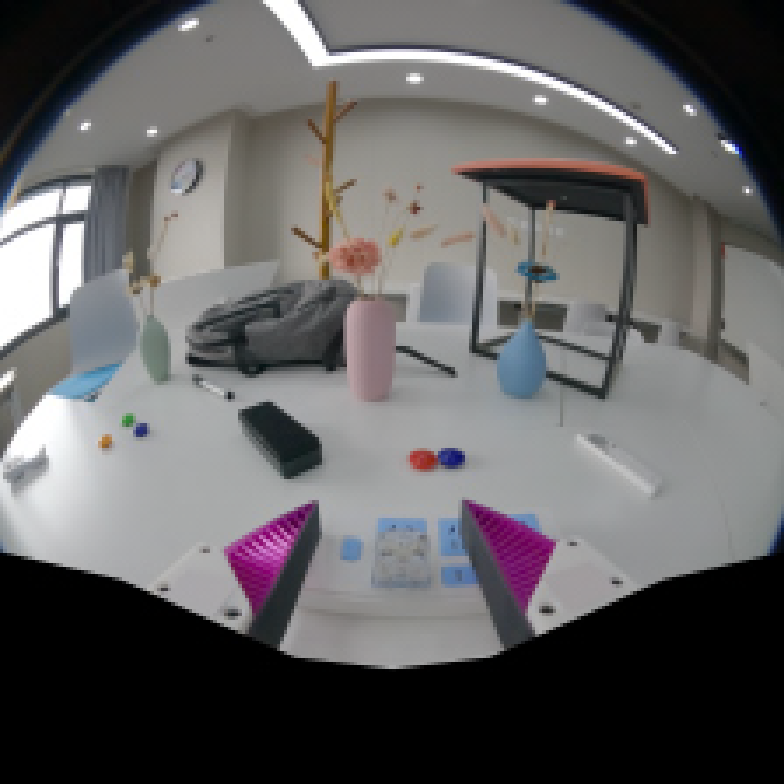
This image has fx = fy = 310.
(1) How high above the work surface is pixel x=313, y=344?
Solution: 0.054 meters
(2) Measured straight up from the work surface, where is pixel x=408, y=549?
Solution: 0.064 meters
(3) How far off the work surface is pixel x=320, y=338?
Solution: 0.066 meters
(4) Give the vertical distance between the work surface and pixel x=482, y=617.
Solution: 0.000 meters
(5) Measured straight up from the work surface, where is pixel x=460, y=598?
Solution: 0.031 meters
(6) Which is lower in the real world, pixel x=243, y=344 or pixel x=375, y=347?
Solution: pixel x=243, y=344
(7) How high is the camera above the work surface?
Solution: 0.210 meters
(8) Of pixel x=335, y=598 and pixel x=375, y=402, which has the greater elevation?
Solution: pixel x=335, y=598
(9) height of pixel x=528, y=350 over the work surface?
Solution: 0.086 meters
